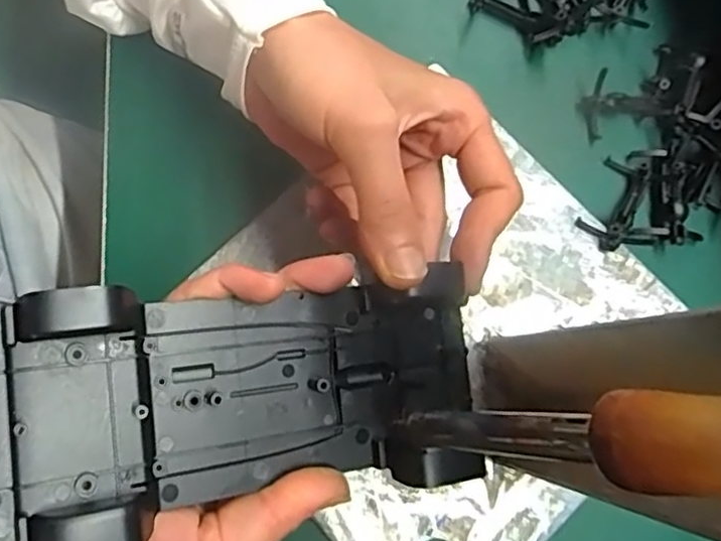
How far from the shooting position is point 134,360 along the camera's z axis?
0.209 metres

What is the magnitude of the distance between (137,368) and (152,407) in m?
0.014

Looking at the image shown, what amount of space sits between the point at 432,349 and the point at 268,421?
0.073 metres

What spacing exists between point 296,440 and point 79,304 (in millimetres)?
93

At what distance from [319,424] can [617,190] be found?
203 mm

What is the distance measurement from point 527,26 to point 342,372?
21.7 cm

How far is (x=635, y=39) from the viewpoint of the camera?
0.370 metres

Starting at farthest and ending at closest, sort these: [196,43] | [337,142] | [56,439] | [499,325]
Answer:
1. [499,325]
2. [196,43]
3. [337,142]
4. [56,439]

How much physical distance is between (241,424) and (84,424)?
0.176 feet

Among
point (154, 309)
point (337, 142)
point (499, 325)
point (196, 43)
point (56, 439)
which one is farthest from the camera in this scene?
point (499, 325)

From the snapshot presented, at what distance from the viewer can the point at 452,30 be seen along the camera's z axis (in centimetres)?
36.0

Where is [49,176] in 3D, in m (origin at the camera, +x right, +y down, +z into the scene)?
(-0.218, -0.065, 0.437)

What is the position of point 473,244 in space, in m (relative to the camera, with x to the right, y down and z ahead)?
(0.043, -0.011, 0.266)

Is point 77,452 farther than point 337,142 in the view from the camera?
No

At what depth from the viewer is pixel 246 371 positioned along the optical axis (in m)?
0.230

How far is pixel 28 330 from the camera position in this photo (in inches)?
7.37

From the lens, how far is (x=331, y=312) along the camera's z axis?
24.8 centimetres

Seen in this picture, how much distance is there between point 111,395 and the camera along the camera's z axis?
0.203 m

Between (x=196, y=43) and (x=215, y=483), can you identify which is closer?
(x=215, y=483)

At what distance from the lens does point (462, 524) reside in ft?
1.005

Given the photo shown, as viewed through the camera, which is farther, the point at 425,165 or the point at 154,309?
the point at 425,165

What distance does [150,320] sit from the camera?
8.45 inches

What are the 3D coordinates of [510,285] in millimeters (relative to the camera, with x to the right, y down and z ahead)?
(70, 7, 329)
